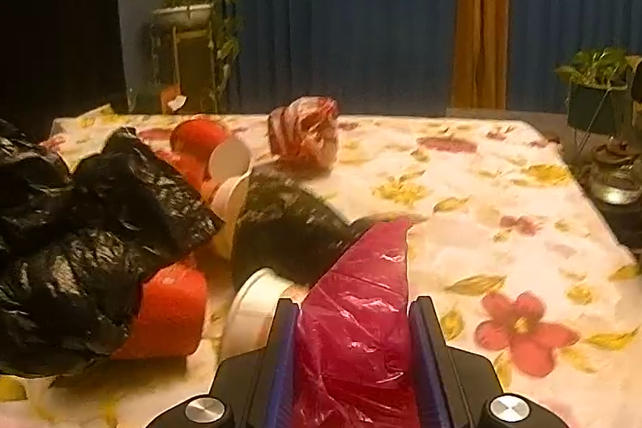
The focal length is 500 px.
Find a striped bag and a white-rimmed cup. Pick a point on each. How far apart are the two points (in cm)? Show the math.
Striped bag: at (304, 134), depth ≈ 53.6 cm
White-rimmed cup: at (255, 313), depth ≈ 22.4 cm
Gap in the image plane ≈ 11.9 cm
Depth gap = 53.6 − 22.4 = 31.2 cm
Distance = √(gap in the image plane² + depth gap²) = √(11.9² + 31.2²) = 33.4 cm
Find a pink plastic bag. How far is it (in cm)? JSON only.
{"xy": [357, 378], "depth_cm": 11.0}
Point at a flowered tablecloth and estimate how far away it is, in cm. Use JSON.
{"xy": [519, 232], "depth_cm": 41.7}
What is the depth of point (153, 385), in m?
0.253
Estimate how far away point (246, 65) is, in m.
3.427
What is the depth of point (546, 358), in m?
0.274
